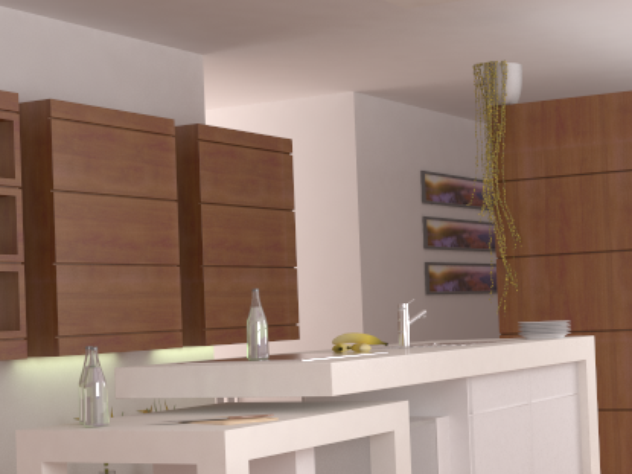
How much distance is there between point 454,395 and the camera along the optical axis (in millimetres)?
4901

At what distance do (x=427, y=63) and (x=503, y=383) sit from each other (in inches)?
150

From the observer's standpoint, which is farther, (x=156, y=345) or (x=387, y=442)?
(x=156, y=345)

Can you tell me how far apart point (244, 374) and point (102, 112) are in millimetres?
2942

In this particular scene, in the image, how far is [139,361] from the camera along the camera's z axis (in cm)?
748

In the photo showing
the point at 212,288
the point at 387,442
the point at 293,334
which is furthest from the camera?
the point at 293,334

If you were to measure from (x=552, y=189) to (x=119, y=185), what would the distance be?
2173 mm

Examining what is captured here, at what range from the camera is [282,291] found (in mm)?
8007

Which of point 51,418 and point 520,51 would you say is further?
point 520,51

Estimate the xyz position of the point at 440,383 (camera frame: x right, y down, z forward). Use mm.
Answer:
(457, 537, 4934)

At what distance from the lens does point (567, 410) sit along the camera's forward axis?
18.4 feet

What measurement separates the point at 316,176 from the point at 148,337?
9.86 feet

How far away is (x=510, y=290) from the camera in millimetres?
6987

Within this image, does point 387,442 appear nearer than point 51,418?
Yes

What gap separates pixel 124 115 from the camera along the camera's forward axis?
6.94 meters

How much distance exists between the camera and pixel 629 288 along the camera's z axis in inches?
261

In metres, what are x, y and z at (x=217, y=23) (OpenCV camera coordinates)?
(-0.51, -1.12, 7.28)

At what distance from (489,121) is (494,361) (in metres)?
2.35

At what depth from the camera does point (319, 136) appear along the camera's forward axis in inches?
382

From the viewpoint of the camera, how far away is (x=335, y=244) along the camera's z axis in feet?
31.5

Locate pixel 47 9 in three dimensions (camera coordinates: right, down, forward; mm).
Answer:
(-1304, -1115, 6911)

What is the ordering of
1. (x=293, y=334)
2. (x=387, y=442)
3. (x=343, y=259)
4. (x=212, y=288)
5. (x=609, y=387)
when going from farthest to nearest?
(x=343, y=259) → (x=293, y=334) → (x=212, y=288) → (x=609, y=387) → (x=387, y=442)

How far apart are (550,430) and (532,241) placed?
168 centimetres
